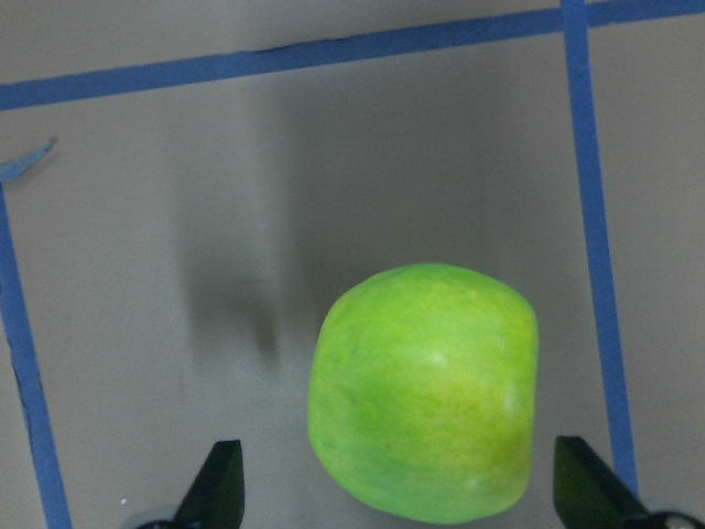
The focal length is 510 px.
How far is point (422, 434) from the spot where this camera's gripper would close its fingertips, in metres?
0.011

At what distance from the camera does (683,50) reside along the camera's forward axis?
208 mm

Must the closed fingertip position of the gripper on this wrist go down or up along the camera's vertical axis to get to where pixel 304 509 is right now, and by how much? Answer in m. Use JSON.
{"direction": "down", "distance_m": 0.044}

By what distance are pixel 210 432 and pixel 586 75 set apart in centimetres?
21.0

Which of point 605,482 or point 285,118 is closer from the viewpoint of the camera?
point 605,482

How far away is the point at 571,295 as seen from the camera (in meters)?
0.213

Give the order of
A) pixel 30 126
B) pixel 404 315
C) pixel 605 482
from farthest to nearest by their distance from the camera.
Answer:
pixel 30 126, pixel 404 315, pixel 605 482

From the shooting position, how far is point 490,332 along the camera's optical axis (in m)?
0.163

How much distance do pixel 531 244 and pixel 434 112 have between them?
6.6cm

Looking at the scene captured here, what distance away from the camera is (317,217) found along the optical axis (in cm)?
20.4

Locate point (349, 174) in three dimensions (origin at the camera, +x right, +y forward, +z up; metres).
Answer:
(-0.002, 0.203, 0.037)

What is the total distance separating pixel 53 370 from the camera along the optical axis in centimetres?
20.1

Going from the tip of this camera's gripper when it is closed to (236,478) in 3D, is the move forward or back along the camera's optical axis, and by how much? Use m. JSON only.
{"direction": "back", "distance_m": 0.021}

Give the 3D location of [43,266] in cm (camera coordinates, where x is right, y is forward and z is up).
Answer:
(-12.1, 19.7, 0.0)

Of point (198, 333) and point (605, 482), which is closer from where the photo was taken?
point (605, 482)

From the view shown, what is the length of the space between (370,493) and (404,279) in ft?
0.229

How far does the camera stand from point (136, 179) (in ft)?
0.646

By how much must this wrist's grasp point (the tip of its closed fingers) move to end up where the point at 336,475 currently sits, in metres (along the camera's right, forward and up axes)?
(-0.019, 0.008, -0.012)

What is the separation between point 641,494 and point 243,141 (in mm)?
227

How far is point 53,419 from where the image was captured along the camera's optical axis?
0.202 metres

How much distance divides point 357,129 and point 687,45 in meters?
0.140

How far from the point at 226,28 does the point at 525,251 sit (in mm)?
147

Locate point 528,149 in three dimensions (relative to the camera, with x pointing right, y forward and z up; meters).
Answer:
(0.070, 0.207, 0.047)

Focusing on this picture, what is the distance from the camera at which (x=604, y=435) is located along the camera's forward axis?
0.220 metres

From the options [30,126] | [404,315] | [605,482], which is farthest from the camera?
[30,126]

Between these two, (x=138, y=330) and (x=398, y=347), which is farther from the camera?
(x=138, y=330)

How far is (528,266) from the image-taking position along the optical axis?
211mm
